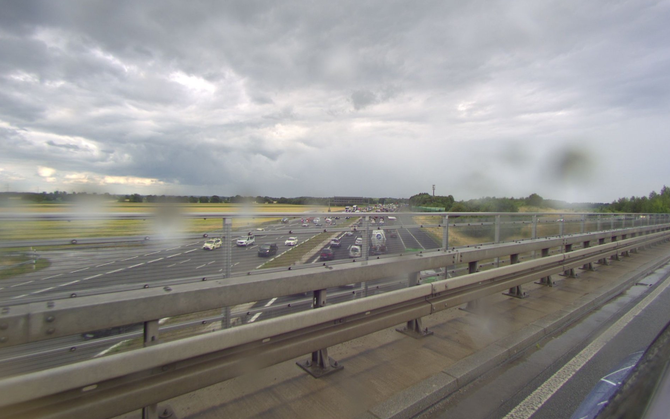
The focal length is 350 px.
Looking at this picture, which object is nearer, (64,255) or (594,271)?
(64,255)

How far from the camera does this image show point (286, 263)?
4451cm

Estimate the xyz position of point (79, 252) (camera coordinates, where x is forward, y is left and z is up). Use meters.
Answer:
(2.72, 2.00, -0.32)

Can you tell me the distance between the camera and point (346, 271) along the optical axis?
38.0m

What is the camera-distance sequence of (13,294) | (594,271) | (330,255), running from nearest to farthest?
(594,271) → (13,294) → (330,255)

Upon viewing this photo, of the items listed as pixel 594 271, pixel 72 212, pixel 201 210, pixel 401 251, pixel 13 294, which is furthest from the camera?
pixel 13 294

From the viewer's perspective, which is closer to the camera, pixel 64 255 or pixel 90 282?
pixel 64 255

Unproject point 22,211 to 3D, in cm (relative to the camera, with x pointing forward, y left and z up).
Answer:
(243, 219, -2)

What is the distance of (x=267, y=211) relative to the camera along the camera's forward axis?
372 centimetres

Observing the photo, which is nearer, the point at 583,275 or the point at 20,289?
the point at 583,275

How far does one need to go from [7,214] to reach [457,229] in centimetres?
582

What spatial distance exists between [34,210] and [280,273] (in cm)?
3656

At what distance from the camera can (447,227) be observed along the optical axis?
610 cm

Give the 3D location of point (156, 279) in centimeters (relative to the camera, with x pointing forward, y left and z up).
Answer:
(3856, 1975, -740)

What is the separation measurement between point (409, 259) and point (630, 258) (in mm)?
31284

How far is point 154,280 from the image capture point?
124 feet

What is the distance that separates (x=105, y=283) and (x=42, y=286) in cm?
517

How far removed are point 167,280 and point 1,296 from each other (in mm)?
13353

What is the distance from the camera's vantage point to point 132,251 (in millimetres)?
2962

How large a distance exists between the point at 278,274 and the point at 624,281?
33.2 m

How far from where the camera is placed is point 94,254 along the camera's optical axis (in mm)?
2750

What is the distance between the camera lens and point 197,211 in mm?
3229

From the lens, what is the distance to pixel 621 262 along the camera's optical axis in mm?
9136
